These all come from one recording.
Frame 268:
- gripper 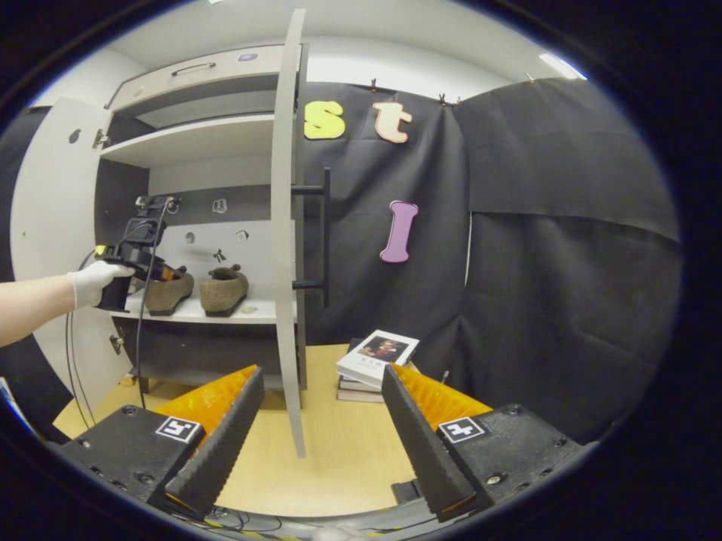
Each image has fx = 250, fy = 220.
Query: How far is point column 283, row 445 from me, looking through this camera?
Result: Around 37.8 cm.
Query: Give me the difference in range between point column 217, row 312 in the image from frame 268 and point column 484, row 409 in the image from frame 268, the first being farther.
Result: 33.2 cm.
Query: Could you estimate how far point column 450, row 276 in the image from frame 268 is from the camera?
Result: Roughly 106.1 cm.
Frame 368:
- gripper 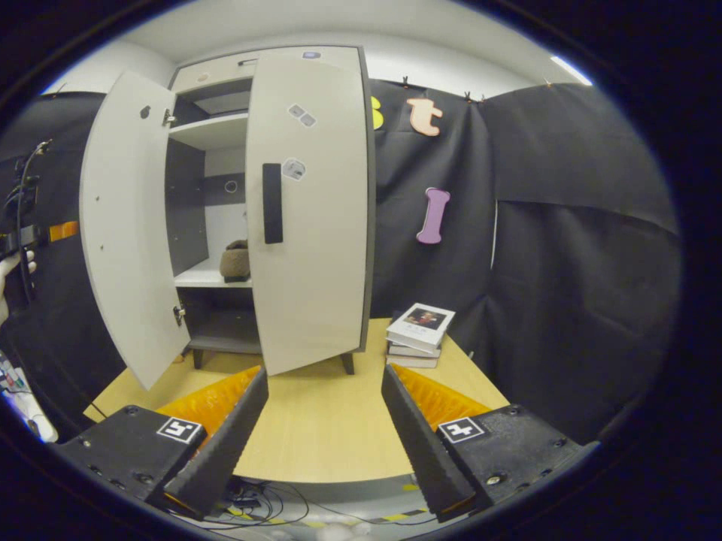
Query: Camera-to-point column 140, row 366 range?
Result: Approximately 27.7 cm.
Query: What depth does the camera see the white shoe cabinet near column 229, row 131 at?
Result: That's 46.7 cm.
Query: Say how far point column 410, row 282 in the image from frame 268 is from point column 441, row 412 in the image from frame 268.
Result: They're about 97.7 cm apart.
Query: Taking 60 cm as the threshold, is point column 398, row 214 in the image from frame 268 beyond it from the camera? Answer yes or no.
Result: yes
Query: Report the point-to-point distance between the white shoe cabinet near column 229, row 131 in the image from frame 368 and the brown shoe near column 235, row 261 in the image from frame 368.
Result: Roughly 41.1 cm in a straight line.
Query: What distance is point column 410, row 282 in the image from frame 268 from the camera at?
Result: Around 104.9 cm.
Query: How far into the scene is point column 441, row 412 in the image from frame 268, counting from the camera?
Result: Looks like 8.9 cm.
